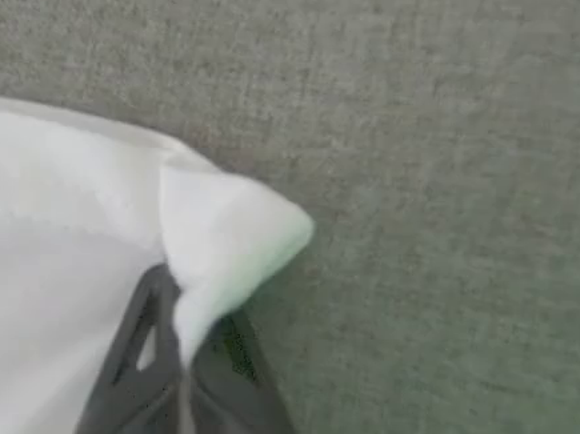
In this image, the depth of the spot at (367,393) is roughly 10.9 centimetres.
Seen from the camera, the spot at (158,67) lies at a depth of 10.3 centimetres.
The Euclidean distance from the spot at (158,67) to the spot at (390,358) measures 6.0 centimetres.
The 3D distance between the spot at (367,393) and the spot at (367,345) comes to 0.8 centimetres.
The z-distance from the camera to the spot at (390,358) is 10.9 centimetres.
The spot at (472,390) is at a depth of 10.9 centimetres.
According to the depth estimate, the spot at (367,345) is 10.9 centimetres from the camera.
